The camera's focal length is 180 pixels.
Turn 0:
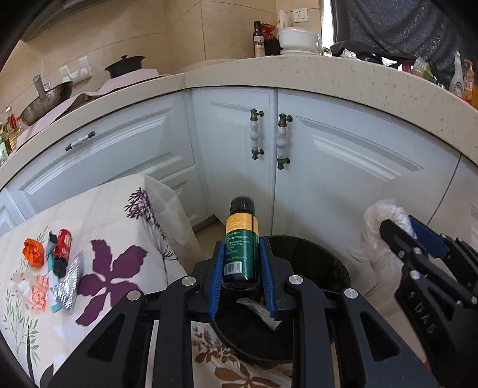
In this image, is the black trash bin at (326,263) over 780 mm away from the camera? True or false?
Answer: false
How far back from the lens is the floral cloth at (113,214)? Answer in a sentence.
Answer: The floral cloth at (113,214) lies at roughly 218 mm from the camera.
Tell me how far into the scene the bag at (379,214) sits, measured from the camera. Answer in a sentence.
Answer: The distance from the camera to the bag at (379,214) is 121 mm.
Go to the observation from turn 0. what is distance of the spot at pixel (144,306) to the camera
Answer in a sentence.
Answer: The estimated depth of the spot at pixel (144,306) from the camera is 63 mm.
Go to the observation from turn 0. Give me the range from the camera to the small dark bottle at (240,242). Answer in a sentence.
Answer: The small dark bottle at (240,242) sits 112 mm from the camera.
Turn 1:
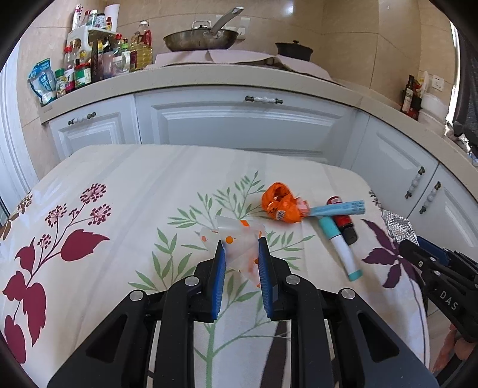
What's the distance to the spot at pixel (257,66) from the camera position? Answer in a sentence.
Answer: The distance between the lens and the spot at pixel (257,66) is 457 mm.
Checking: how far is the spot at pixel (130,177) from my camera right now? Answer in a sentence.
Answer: The distance between the camera and the spot at pixel (130,177) comes out to 271 mm.
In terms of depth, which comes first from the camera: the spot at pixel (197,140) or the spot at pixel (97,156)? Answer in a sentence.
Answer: Of the spot at pixel (197,140) and the spot at pixel (97,156), nearest the camera position is the spot at pixel (97,156).
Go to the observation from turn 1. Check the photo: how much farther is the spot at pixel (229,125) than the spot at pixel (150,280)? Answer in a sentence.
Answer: The range offset of the spot at pixel (229,125) beyond the spot at pixel (150,280) is 392 mm.
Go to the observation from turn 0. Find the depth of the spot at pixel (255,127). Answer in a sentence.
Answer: The camera depth at the spot at pixel (255,127) is 368 mm.
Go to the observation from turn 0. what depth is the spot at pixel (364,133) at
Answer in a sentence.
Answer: The depth of the spot at pixel (364,133) is 215 mm.
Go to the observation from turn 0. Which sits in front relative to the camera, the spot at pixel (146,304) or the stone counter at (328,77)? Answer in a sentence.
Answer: For the spot at pixel (146,304) versus the stone counter at (328,77), closer to the camera is the spot at pixel (146,304).
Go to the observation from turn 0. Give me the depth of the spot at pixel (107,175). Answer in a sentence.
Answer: The spot at pixel (107,175) appears at a camera distance of 510 mm.
